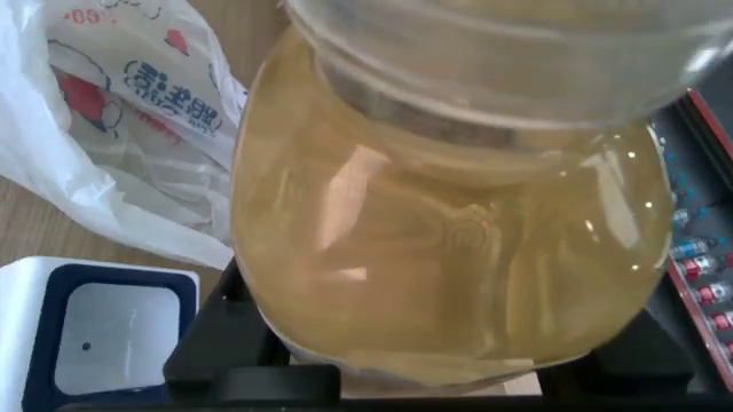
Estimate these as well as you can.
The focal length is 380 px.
- the spot at [17, 197] z distance from camera: 0.259 m
- viewer distance to the spot at [125, 28]: 0.354 m
- distance to the spot at [245, 24] minus distance to the spot at [165, 221]: 0.337 m
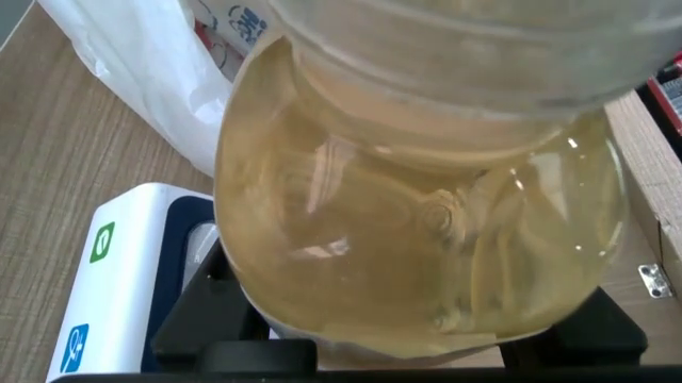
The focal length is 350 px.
- the spot at [184, 148] z distance from camera: 0.205 m
- viewer distance to the spot at [175, 215]: 0.159 m
- distance to the spot at [205, 29] minus distance to the spot at [63, 342]: 0.144 m
